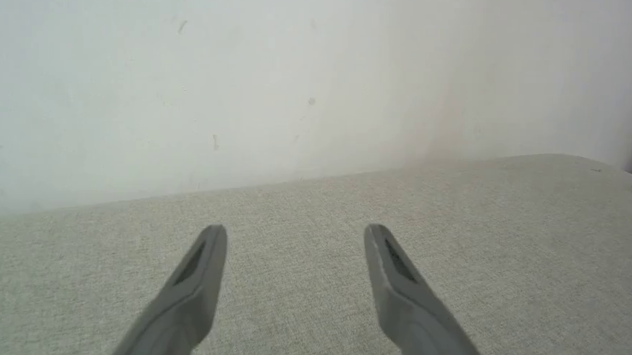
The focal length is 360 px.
Need depth of the white wall at x=137, y=77 from the camera. In cm, please. Just the number.

36.9

What's the depth to the point at x=321, y=338? In cm, please. Just the number.

17.0

Can you tell how much farther the camera is from the point at x=182, y=64 than from the point at x=290, y=265? In cm, please. Just the number.

16.4

I'd like the distance from the camera to the point at x=263, y=241. In cm, please. Just the number.

24.0

how far away is the point at x=389, y=251 from the camera in this shot
In cm, please. Just the number.

9.2

Which is closer to where the photo was taken from, the point at x=79, y=303 or the point at x=302, y=244?

point at x=79, y=303

